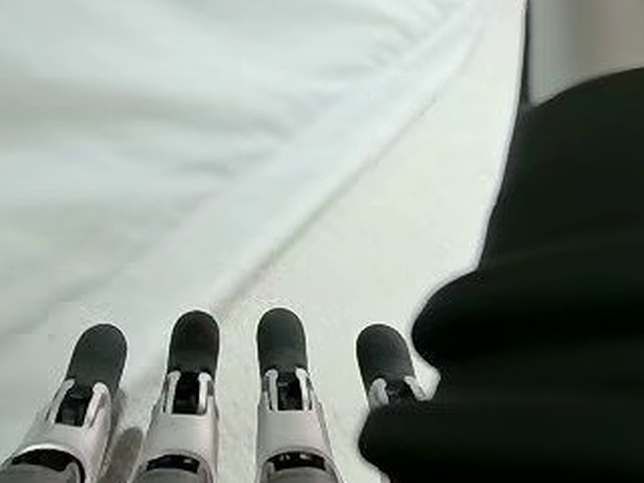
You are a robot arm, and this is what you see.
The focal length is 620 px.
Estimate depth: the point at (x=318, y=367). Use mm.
302 mm from the camera.

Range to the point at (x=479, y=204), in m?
Around 0.440 m.

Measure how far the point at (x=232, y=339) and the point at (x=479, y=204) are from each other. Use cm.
It's about 22.1 cm.

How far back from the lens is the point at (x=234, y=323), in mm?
Roughly 297 mm.

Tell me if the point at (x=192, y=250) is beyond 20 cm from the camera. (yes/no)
yes

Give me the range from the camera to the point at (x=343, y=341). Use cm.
Looks like 31.8 cm.

